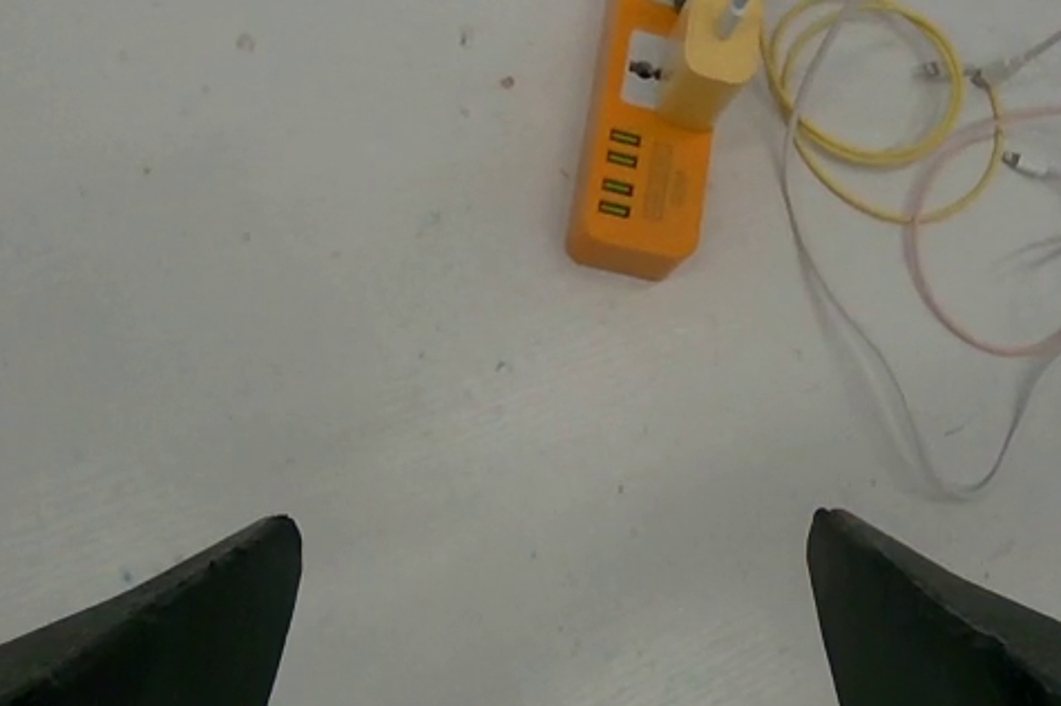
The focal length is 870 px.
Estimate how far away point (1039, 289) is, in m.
0.423
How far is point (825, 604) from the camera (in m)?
0.140
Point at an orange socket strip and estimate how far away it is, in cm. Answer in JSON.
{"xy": [637, 217], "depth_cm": 34.9}
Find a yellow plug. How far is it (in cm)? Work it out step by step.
Location: (711, 63)
Edges: (672, 44), (755, 64)
Size in the image = √((755 - 672)² + (64 - 44)²) = 85 px
Physical size ≈ 3.2 cm
Distance from the camera = focal length · physical size / size in the image = 870 · 3.2 / 85 = 32.8 cm
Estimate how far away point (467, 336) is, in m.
0.357
